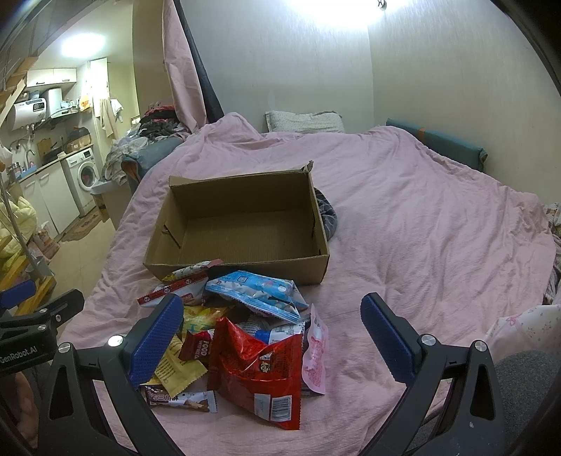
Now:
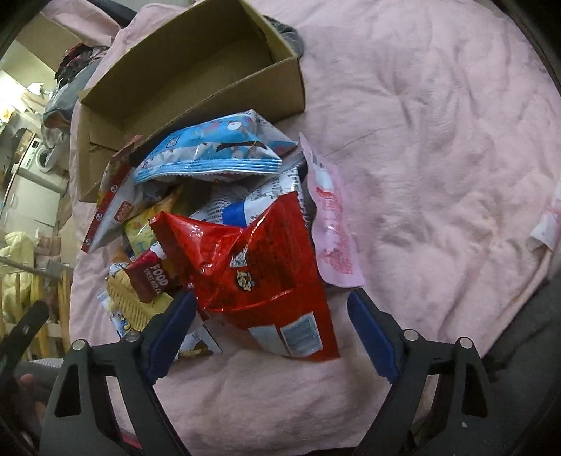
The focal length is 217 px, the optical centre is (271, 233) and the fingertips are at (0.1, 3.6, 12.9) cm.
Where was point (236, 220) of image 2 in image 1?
[263, 338]
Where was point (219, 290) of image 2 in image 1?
[248, 367]
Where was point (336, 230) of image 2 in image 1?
[316, 360]
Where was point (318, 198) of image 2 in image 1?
[311, 341]
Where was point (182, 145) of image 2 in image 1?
[249, 285]
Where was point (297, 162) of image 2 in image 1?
[306, 319]
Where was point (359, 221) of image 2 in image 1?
[332, 361]
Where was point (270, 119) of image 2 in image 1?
[298, 285]
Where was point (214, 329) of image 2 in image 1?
[218, 397]
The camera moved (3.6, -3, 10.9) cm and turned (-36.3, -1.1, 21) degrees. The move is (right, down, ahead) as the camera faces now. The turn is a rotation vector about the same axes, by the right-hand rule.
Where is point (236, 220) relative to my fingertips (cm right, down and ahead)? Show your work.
In image 1: (263, 338)
Lens distortion: too large to triangulate
Depth by eye: about 14.0 cm
Right of the camera = (x - centre x) * depth / focal length = (236 - 271) * 14.0 / 217 = -2.3 cm
Down from the camera = (y - centre y) * depth / focal length = (220 - 233) * 14.0 / 217 = -0.8 cm
Offset = (right, down, depth) - fingertips = (-2.3, -0.8, 14.0) - (0.1, 3.6, 12.9) = (-2.4, -4.4, 1.1) cm
Between the fingers? no
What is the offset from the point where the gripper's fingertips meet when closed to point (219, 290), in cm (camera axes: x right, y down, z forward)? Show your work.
In image 1: (248, 367)
Lens distortion: too large to triangulate
Depth by eye: about 10.6 cm
Right of the camera: about -2.7 cm
Down from the camera: about 2.9 cm
Offset = (right, down, depth) - fingertips = (-2.7, 2.9, 10.6) - (0.1, 3.6, 12.9) = (-2.8, -0.7, -2.3) cm
Between the fingers? maybe
